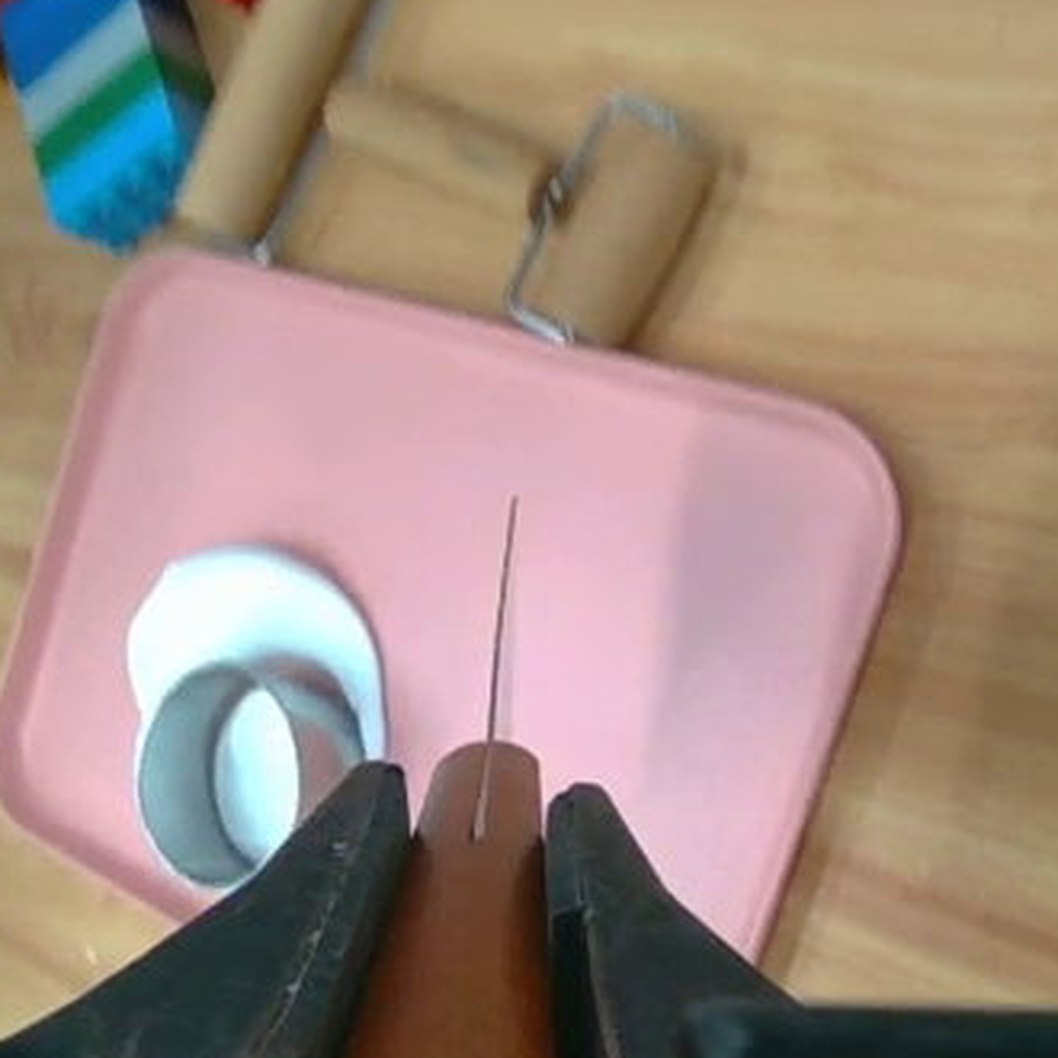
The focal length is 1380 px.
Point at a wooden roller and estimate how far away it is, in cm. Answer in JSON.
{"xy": [636, 197], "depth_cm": 38.6}
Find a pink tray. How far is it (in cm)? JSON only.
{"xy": [315, 418], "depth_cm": 46.3}
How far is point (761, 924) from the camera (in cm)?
37.0
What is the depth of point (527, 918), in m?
0.104
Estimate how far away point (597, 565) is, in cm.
40.7
